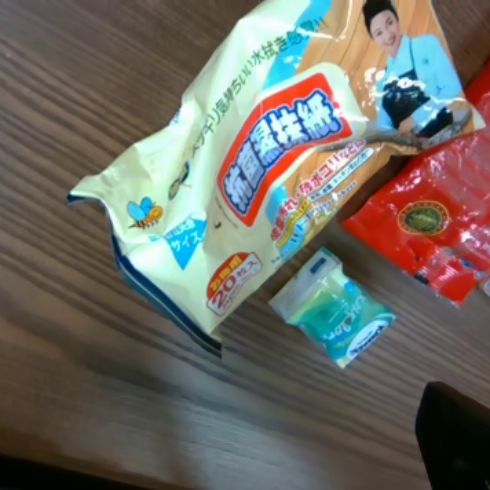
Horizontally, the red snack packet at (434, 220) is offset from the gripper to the right.
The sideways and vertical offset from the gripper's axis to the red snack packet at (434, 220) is 15 cm right and 3 cm down.
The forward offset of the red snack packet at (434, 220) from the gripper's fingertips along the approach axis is 18 cm.
